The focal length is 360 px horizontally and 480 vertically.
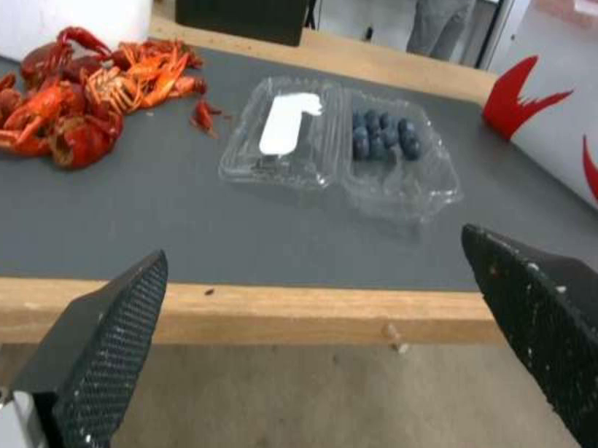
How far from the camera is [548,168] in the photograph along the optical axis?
508 mm

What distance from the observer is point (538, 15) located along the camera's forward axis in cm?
51.6

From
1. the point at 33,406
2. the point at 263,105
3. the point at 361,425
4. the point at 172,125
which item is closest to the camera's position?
the point at 33,406

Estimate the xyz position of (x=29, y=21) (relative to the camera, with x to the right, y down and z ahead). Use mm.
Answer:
(-260, -147, 324)

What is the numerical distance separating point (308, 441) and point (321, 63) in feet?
2.452

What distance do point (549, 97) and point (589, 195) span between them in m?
0.113

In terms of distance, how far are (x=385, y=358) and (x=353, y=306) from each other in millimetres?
1085

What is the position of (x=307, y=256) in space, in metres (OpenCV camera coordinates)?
(0.005, 0.018, 0.261)

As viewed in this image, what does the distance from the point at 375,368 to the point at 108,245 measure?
3.648 feet

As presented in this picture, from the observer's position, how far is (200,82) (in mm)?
392

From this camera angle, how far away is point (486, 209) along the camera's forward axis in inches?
15.15

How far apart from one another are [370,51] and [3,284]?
2.434 ft

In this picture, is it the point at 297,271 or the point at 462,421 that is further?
the point at 462,421

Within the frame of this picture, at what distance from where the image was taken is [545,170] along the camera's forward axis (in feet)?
1.686

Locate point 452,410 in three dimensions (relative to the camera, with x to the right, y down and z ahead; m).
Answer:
(0.503, 0.463, 1.188)

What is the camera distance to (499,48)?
3074 mm

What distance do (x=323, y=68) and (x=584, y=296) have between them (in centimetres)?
56.6

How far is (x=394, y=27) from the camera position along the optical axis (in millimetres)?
3066

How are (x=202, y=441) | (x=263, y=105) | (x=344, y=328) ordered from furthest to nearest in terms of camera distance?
(x=202, y=441)
(x=263, y=105)
(x=344, y=328)

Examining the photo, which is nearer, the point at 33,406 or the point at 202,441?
the point at 33,406

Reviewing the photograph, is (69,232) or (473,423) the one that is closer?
(69,232)

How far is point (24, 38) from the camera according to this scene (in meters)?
0.332

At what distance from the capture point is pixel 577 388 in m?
0.076
